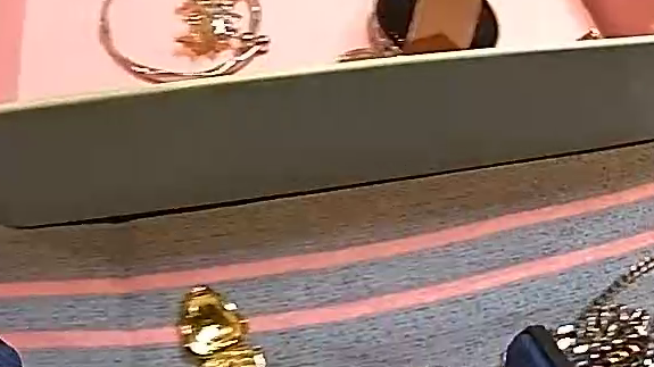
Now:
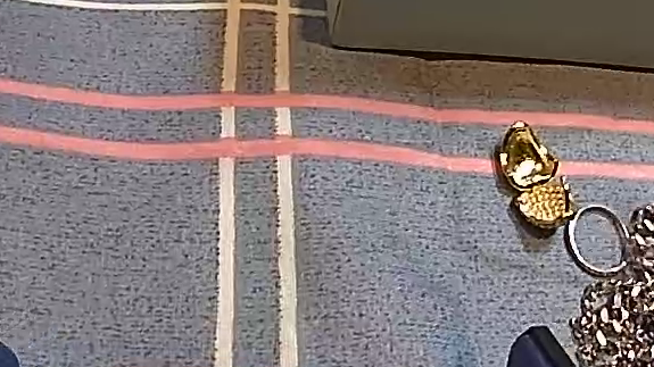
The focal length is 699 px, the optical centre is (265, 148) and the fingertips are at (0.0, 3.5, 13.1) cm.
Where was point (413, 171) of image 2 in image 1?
[86, 353]
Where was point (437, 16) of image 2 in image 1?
[97, 190]
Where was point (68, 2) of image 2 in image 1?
out of view
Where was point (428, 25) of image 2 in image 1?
[90, 200]
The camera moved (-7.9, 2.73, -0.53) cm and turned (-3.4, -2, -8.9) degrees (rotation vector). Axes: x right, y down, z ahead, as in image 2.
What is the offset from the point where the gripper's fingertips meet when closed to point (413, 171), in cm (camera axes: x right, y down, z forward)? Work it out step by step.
Same point in image 1: (86, 353)
Lens distortion: noticeable, but triangulation still works here
Corrected for the turn = (86, 353) rotated by (3.4, 2, 8.9) degrees = (88, 280)
Shift in x = 88 - 413 = -325 px
Pixels from centre = 88 - 265 = -177 px
Depth = (focal length * move right - pixels from centre * move ahead) / shift = (699 * (-7.9) - (-177) * (-0.53)) / (-325) = (-5522.1 - 93.81) / (-325) = -5615.91 / (-325) = 17.3 cm
Right of the camera = (x - centre x) * depth / focal length = (413 - 265) * 17.3 / 699 = 3.7 cm
Down from the camera = (y - centre y) * depth / focal length = (171 - 148) * 17.3 / 699 = 0.6 cm
Offset = (right, down, depth) - fingertips = (3.7, 0.6, 17.3) - (0.0, 3.5, 13.1) = (3.7, -2.9, 4.2) cm
Between the fingers? no
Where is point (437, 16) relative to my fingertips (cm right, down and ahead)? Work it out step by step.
Same point in image 1: (97, 190)
Lens distortion: small
Corrected for the turn = (97, 190) rotated by (3.4, 2, 8.9) degrees = (121, 124)
Shift in x = 121 - 437 = -316 px
Pixels from centre = 121 - 265 = -144 px
Depth = (focal length * move right - pixels from centre * move ahead) / shift = (699 * (-7.9) - (-144) * (-0.53)) / (-316) = (-5522.1 - 76.32) / (-316) = -5598.42 / (-316) = 17.7 cm
Right of the camera: about 4.5 cm
Down from the camera: about -3.5 cm
Offset = (right, down, depth) - fingertips = (4.5, -3.5, 17.7) - (0.0, 3.5, 13.1) = (4.5, -7.0, 4.6) cm
Between the fingers? no
